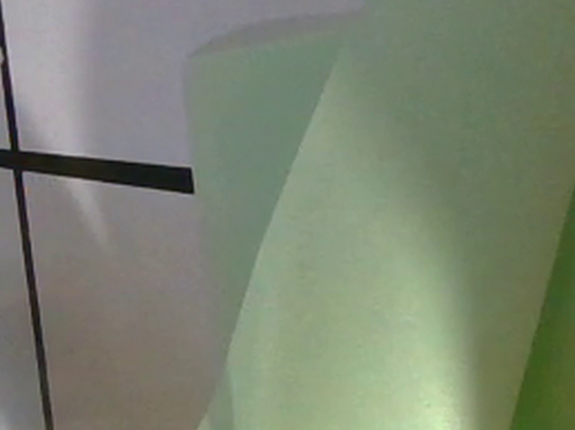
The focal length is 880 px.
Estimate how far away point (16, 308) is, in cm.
18.4
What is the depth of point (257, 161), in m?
0.118
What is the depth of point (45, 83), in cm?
15.9
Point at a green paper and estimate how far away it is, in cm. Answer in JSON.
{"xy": [388, 315], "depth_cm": 8.7}
